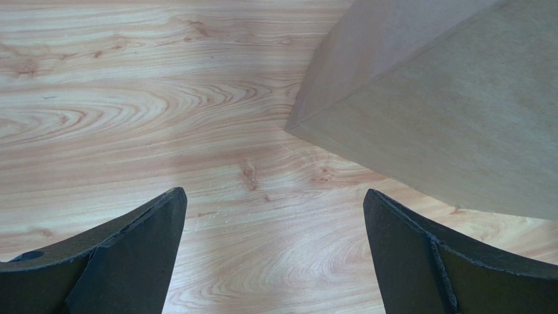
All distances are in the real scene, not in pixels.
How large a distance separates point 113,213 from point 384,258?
11.78 inches

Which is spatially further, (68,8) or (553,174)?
(68,8)

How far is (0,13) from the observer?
1.070 feet

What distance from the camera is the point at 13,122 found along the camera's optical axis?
0.319 meters

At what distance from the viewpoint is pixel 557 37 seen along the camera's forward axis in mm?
113

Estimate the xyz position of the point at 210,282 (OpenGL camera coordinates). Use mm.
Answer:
(-75, -136, -349)

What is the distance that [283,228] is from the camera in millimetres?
374

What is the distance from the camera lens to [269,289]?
36.3 cm

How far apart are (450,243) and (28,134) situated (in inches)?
15.08

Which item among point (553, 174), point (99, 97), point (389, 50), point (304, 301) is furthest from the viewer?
point (304, 301)

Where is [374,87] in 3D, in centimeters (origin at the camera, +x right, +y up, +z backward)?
(5.8, 4.2, -19.7)

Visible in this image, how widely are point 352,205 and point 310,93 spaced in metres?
0.154

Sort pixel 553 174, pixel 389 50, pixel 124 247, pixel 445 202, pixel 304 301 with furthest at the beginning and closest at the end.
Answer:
pixel 445 202, pixel 304 301, pixel 553 174, pixel 389 50, pixel 124 247

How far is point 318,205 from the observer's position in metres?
0.387

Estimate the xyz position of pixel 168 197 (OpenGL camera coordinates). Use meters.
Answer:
(-0.044, -0.016, -0.128)

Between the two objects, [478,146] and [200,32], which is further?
[200,32]

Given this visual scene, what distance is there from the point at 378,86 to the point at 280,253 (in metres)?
0.240

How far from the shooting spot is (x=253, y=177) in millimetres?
372

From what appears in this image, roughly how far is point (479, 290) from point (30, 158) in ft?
1.270

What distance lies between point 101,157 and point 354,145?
0.861 feet

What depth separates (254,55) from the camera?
0.388m

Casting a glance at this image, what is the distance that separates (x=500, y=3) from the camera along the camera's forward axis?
0.112 metres

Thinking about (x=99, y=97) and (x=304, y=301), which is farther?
(x=304, y=301)
